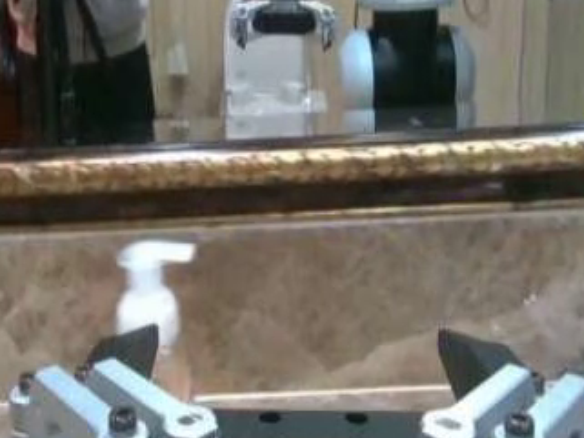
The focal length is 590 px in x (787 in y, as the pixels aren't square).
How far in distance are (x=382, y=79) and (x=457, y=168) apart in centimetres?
46.3

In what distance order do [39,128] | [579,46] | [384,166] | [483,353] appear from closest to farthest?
1. [483,353]
2. [384,166]
3. [39,128]
4. [579,46]

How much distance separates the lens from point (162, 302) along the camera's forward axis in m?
0.326

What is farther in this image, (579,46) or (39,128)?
(579,46)

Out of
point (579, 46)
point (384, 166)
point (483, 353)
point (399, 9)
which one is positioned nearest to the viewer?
point (483, 353)

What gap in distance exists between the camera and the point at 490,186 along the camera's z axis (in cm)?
39.0

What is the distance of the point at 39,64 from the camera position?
1.183m

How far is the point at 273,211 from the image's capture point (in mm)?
396

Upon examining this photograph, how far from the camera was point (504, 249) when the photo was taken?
402 millimetres

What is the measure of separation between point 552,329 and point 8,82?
1109mm

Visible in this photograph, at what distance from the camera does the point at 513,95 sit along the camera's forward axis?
2234mm

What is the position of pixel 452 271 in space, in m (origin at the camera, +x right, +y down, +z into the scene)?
(0.108, 0.026, 0.406)

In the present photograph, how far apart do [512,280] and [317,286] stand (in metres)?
0.132

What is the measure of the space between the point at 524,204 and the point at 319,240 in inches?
5.42

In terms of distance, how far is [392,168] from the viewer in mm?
382

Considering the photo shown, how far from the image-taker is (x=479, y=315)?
413 millimetres

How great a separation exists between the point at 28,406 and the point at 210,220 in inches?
10.46

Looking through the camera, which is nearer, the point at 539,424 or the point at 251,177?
the point at 539,424

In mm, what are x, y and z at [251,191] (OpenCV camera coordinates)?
(-27, -14, 390)

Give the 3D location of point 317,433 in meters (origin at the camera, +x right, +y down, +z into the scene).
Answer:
(0.005, 0.032, 0.123)

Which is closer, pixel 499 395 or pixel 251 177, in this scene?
pixel 499 395

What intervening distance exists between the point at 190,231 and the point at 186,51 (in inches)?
76.35

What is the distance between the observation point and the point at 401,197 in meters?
0.393
